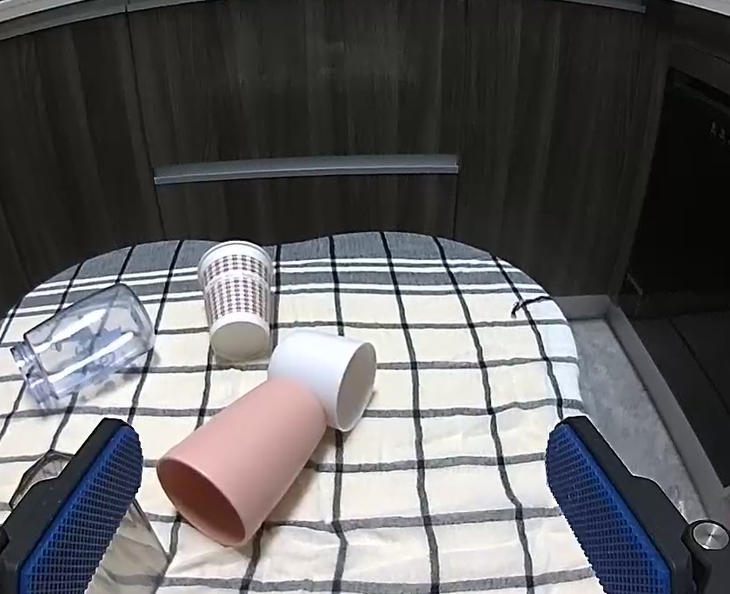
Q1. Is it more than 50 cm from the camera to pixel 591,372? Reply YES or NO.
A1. YES.

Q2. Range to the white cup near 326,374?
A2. 36.8 cm.

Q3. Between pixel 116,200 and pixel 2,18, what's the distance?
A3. 45.1 cm.

